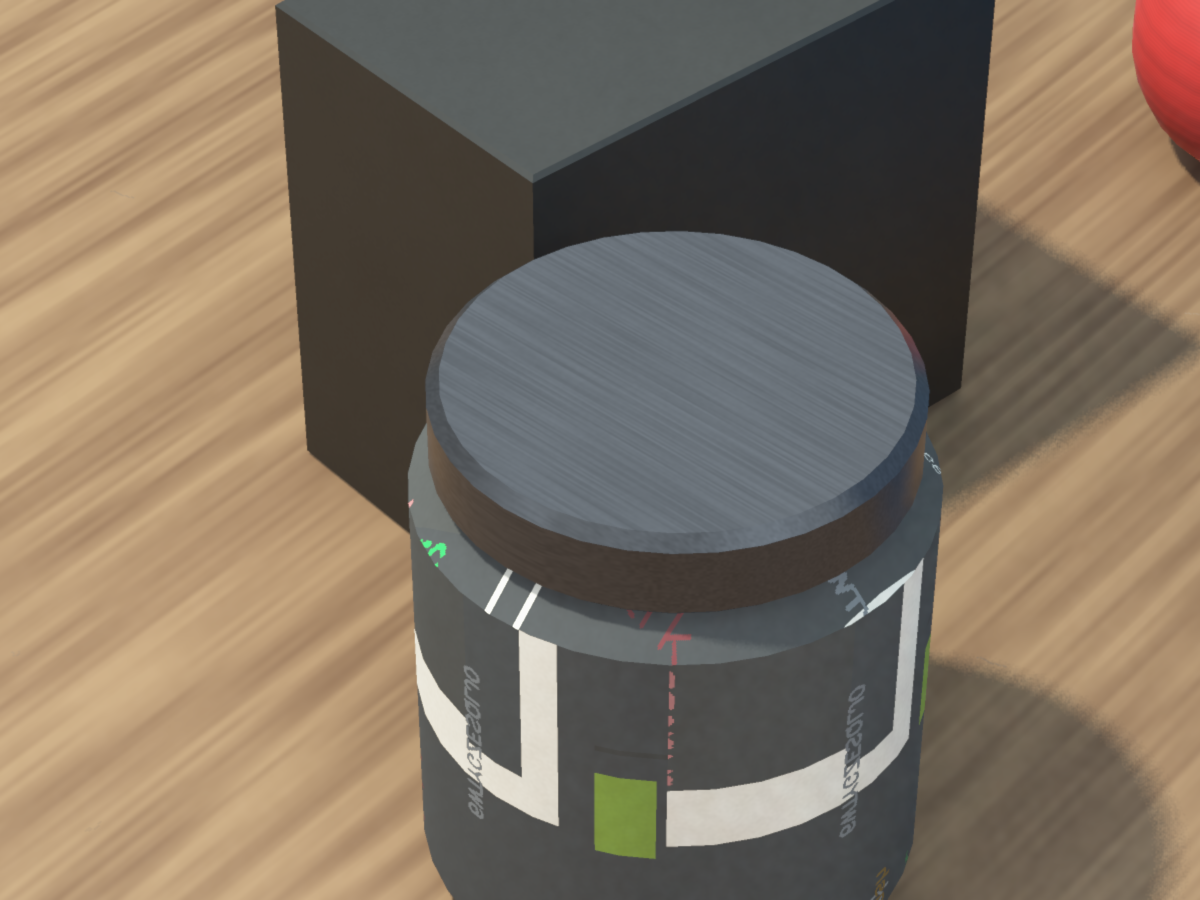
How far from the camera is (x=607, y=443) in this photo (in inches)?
19.01

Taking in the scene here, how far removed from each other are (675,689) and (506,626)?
0.03m

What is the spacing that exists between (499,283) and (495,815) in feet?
0.26

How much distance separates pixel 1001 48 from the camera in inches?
28.71

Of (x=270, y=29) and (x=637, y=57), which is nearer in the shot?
(x=637, y=57)

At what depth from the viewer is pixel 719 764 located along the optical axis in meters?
0.49

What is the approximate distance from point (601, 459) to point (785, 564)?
0.03 meters

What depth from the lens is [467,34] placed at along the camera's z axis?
21.94 inches

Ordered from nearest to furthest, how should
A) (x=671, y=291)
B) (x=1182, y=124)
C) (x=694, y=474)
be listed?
(x=694, y=474)
(x=671, y=291)
(x=1182, y=124)

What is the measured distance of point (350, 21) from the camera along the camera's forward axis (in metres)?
0.56

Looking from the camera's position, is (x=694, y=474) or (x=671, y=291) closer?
(x=694, y=474)

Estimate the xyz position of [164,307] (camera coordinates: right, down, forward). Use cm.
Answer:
(-8.4, -2.7, 66.1)

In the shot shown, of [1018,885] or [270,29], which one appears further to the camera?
[270,29]

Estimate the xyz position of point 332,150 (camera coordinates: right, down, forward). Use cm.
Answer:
(-4.5, -5.0, 57.2)

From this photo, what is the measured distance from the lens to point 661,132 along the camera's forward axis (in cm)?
54.3

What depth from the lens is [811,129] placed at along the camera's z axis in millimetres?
569

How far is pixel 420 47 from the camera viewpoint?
1.819 ft

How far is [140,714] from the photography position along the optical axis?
1.892 ft

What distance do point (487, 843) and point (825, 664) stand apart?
65 mm

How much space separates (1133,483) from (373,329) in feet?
0.47

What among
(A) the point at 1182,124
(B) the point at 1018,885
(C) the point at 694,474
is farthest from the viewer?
(A) the point at 1182,124

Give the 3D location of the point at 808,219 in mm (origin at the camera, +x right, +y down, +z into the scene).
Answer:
(35, -39, 581)

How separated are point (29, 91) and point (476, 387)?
25.5 centimetres
